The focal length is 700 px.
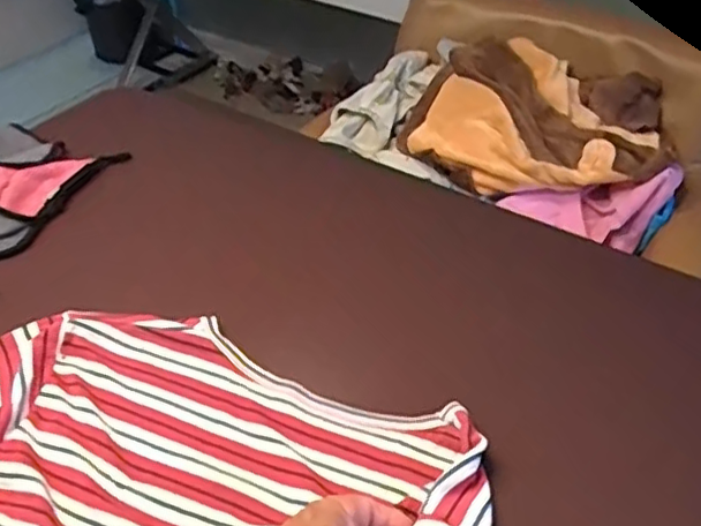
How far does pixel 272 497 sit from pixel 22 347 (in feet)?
0.850

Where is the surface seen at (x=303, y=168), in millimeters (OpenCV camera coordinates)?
(-86, -173, 1284)

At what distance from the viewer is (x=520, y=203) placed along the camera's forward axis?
3.739ft

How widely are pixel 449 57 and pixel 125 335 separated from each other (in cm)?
86.2

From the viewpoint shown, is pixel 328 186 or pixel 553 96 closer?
pixel 553 96

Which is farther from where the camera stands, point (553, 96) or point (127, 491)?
point (553, 96)

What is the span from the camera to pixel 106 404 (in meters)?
0.584

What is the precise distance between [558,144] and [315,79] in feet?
5.582

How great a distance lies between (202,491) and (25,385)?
0.180 metres

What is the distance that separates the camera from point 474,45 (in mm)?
1255

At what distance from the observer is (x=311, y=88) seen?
270.7cm

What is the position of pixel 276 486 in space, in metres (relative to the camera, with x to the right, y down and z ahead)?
(-0.057, 0.171, 0.536)

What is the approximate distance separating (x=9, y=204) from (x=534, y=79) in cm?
82.4

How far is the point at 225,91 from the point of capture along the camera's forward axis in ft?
9.388

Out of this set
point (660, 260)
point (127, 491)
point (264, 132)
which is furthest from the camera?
point (264, 132)

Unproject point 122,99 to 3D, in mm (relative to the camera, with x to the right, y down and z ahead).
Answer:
(-339, -243, 1037)

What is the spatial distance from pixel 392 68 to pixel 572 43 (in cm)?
32.1

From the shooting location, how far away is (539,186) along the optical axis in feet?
3.646

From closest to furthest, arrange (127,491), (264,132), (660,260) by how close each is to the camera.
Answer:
(127,491) < (660,260) < (264,132)

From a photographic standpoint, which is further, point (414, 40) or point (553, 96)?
point (414, 40)

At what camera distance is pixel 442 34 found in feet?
4.253

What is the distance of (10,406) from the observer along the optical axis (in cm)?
56.1

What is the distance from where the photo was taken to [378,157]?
122.5 centimetres
